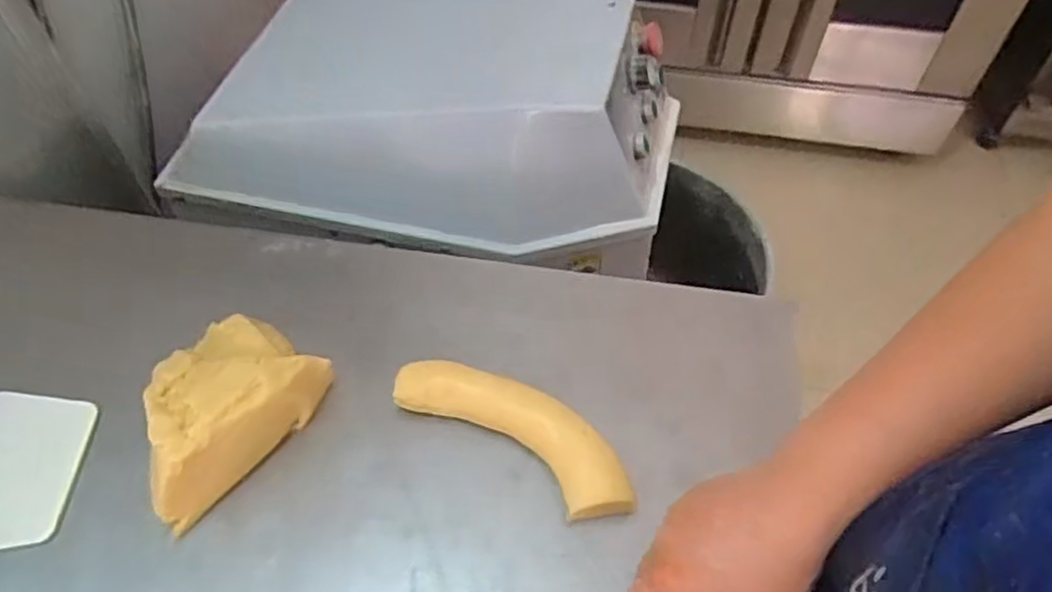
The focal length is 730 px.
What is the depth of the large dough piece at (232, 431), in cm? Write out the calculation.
Edges: (153, 512), (326, 358)
Real span ≈ 17.2 cm
Span in pixels = √((326 − 153)² + (512 − 358)²) = 232 px
Distance from the camera = focal length × real span / span in pixels = 730 × 17.2 / 232 = 54.1 cm
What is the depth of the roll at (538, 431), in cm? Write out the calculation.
Edges: (409, 363), (631, 512)
Real span ≈ 20.1 cm
Span in pixels = √((631 − 409)² + (512 − 363)²) = 267 px
Distance from the camera = focal length × real span / span in pixels = 730 × 20.1 / 267 = 55.0 cm
